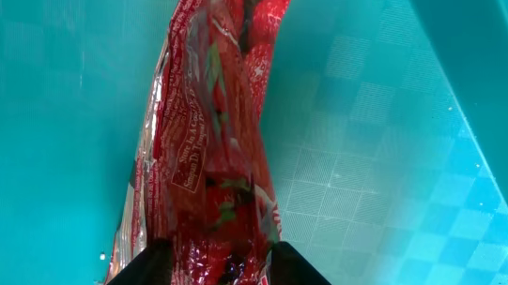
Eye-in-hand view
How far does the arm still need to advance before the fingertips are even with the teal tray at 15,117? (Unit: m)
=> Along where the gripper points, the separation between its tips and the teal tray at 15,117 is 0.029 m.
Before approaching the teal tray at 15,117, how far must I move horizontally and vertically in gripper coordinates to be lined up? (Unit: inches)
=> To center the teal tray at 15,117 on the tool axis, the gripper moves 2.8 in left and 1.4 in up.
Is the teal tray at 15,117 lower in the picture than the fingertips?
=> No.
